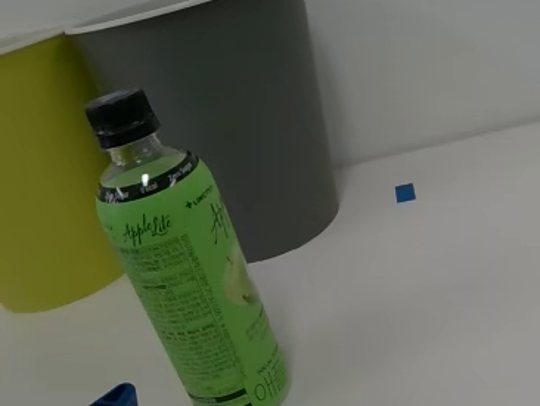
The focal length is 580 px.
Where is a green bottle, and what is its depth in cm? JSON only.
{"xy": [170, 228], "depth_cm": 29.0}
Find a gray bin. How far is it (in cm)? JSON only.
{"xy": [242, 80], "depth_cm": 44.8}
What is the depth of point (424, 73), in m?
0.638
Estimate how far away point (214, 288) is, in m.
0.314
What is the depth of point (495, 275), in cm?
43.4
